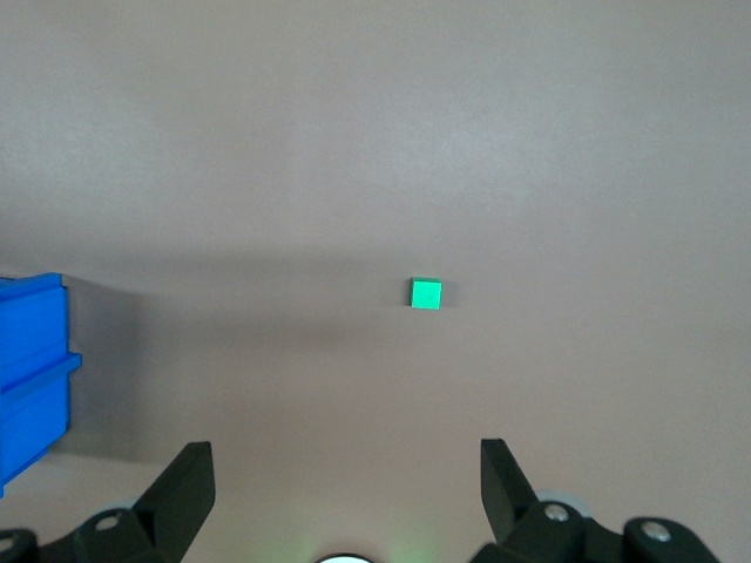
line length the blue open bin located at [29, 365] to the green cube located at [426, 293] ... 20 in
the green cube located at [426, 293] depth value ... 23 in
